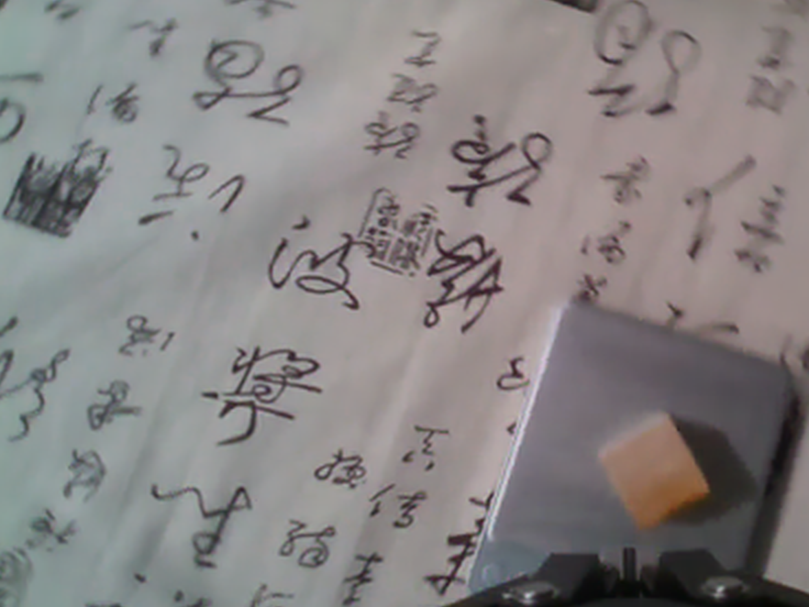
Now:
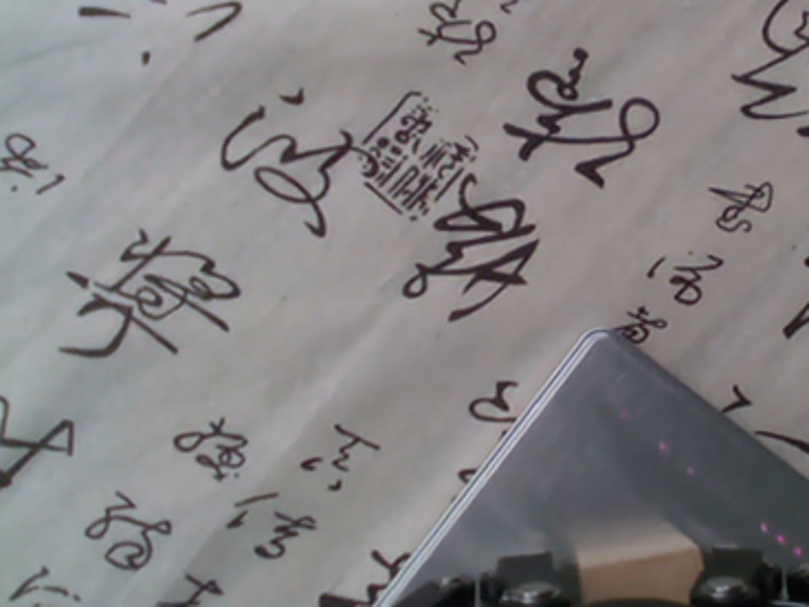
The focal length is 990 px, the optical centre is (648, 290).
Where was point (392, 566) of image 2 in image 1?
[485, 503]
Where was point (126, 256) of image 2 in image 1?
[235, 369]
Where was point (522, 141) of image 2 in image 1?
[464, 194]
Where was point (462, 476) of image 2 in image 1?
[510, 430]
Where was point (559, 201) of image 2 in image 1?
[504, 225]
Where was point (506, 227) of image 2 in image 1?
[476, 256]
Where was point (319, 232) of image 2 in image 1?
[354, 306]
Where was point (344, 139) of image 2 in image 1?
[345, 239]
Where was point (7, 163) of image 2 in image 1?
[134, 338]
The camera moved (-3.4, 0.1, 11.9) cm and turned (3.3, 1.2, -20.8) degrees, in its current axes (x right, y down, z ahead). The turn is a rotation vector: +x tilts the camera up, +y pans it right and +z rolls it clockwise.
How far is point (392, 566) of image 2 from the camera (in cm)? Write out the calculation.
Match in image 1: (485, 503)
Lens distortion: small
Without the rotation = (485, 503) rotated by (-3.3, -1.2, 20.8) degrees = (385, 486)
Parallax in y = 486 - 566 = -80 px
Pixels from centre = 486 - 290 = 196 px
Depth = (focal length · move down - pixels from centre · move ahead) / parallax = (990 · 0.1 - 196 · 11.9) / (-80) = (99 - 2332.4) / (-80) = -2233.4 / (-80) = 27.9 cm
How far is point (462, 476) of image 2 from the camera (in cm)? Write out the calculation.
Match in image 1: (510, 430)
Lens distortion: small
Without the rotation = (510, 430) rotated by (-3.3, -1.2, 20.8) degrees = (436, 425)
Parallax in y = 425 - 476 = -51 px
Pixels from centre = 425 - 290 = 135 px
Depth = (focal length · move down - pixels from centre · move ahead) / parallax = (990 · 0.1 - 135 · 11.9) / (-51) = (99 - 1606.5) / (-51) = -1507.5 / (-51) = 29.6 cm
